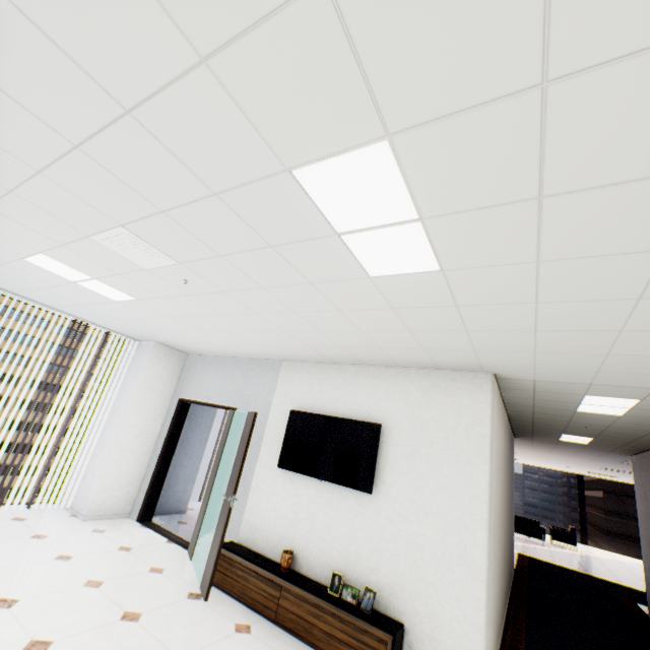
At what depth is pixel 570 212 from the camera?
142 cm

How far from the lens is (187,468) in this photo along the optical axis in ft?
21.9

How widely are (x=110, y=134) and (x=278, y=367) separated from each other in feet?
13.7

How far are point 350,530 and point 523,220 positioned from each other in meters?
3.77

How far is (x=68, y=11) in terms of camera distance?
3.52 feet

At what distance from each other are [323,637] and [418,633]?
0.93 meters

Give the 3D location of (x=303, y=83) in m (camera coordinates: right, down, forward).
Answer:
(-0.08, -0.85, 1.14)

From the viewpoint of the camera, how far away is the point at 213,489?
481cm

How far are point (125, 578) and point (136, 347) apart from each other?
387 cm

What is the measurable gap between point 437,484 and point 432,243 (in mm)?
2913

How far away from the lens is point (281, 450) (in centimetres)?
464

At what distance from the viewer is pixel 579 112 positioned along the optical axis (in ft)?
3.43

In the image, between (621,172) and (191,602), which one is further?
(191,602)

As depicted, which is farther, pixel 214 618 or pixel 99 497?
pixel 99 497

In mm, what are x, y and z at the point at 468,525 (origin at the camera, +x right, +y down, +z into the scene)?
(1460, 2038, 3303)

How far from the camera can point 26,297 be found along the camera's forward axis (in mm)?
4902

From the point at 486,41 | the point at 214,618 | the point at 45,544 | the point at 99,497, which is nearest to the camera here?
the point at 486,41

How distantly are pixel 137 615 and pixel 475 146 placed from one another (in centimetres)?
456

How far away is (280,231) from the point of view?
1.99 metres

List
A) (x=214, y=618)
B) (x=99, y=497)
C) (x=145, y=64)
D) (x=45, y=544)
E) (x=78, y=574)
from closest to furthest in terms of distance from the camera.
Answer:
(x=145, y=64)
(x=214, y=618)
(x=78, y=574)
(x=45, y=544)
(x=99, y=497)

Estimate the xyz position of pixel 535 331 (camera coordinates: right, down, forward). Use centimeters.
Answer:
(166, 5, 256)

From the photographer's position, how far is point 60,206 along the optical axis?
7.37 feet

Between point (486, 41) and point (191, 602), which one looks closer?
point (486, 41)
